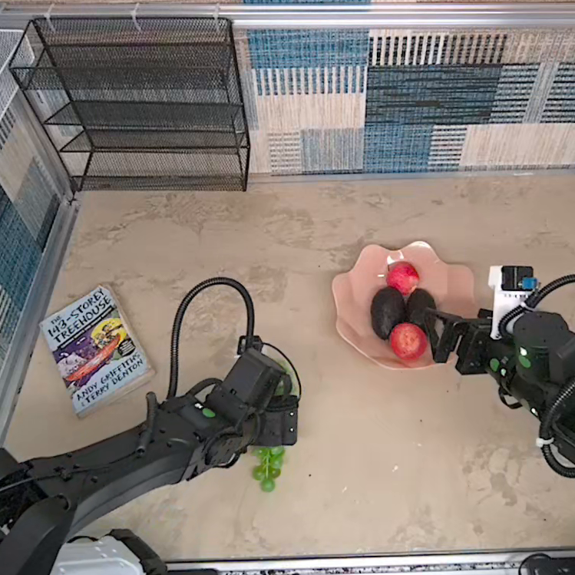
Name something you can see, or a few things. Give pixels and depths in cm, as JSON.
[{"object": "black wire shelf rack", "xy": [130, 104], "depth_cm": 112.9}]
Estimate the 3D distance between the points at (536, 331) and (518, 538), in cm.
36.4
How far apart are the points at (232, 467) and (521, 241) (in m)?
0.689
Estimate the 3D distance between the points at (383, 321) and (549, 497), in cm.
34.8
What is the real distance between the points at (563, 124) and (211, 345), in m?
0.820
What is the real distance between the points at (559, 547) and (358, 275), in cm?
49.8
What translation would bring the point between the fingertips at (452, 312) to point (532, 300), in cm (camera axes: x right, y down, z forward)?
6.8, -3.2, -12.6
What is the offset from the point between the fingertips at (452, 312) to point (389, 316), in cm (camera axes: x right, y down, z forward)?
-7.4, 2.4, 13.5
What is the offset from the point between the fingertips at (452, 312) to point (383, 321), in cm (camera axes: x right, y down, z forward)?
-8.3, 3.3, 14.1
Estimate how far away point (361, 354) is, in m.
0.918
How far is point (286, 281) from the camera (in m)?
1.071
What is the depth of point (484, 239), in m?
1.141
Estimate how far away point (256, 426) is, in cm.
75.4
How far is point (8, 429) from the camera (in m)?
0.918
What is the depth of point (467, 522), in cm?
81.3
